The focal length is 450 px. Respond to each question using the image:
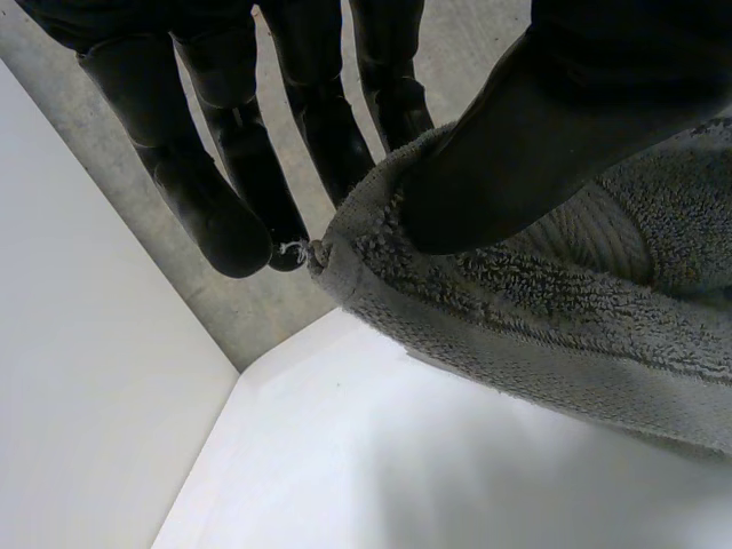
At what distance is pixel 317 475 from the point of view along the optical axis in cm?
29.3

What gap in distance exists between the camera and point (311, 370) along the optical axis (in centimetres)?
49.1

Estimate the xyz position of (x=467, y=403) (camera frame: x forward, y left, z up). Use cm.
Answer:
(26.5, -5.9, -7.4)

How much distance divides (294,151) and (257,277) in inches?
7.60

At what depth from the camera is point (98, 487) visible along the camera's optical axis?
0.355 m

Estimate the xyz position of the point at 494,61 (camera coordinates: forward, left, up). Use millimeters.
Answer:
(630, -180, 307)

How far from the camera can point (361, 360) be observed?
0.425 m

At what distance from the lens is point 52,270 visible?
0.455 meters

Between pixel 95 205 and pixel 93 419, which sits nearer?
pixel 93 419

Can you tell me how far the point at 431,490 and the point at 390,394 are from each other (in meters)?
0.116

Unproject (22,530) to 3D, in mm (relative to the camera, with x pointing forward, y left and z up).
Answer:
(292, 225, -165)

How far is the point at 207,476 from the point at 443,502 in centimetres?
27.8

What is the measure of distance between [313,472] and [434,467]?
0.330 ft

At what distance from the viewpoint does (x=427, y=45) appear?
62.0 centimetres

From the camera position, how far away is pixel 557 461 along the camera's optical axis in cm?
19.0

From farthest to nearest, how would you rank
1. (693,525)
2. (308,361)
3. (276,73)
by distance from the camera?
(276,73), (308,361), (693,525)

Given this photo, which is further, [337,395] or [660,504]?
[337,395]

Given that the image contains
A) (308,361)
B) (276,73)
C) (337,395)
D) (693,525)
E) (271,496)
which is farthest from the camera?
(276,73)

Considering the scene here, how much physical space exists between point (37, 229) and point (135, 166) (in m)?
0.198

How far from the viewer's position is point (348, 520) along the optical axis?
0.236m

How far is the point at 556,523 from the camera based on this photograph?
16.6cm

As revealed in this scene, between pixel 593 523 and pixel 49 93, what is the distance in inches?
30.20
